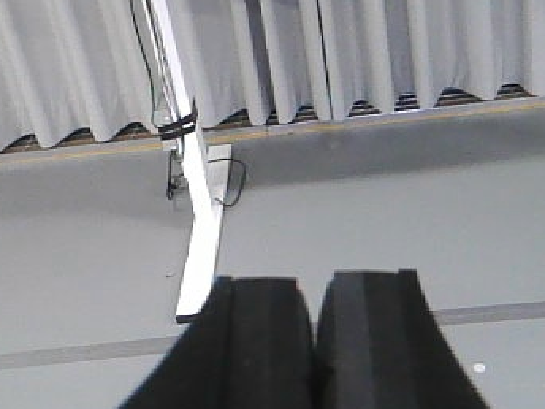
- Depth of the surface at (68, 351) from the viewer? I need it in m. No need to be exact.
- 1.5 meters.
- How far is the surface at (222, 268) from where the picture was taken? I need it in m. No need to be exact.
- 1.7 meters.
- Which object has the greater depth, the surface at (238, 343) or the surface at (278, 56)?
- The surface at (278, 56).
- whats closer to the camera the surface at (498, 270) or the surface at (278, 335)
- The surface at (278, 335).
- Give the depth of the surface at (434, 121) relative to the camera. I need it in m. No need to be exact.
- 2.1 meters.
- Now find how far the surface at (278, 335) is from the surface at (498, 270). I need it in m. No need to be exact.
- 1.5 meters.
